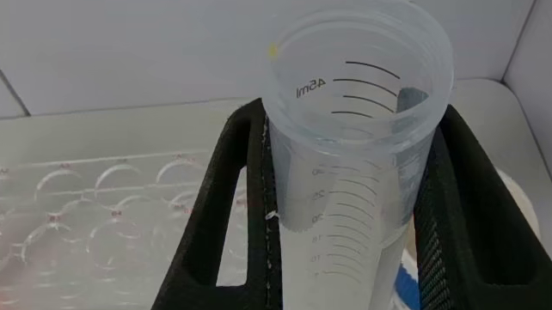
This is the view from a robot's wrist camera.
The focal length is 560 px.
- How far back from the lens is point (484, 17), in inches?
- Roughly 16.0 inches.
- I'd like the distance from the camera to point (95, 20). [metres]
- Roughly 0.385 metres.
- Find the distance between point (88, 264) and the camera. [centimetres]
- Roughly 37.4 centimetres.
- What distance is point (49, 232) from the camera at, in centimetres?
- Roughly 37.0 centimetres.
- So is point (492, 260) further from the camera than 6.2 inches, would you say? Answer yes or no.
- No.
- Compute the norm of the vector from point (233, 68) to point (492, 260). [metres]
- Roughly 0.334 metres.
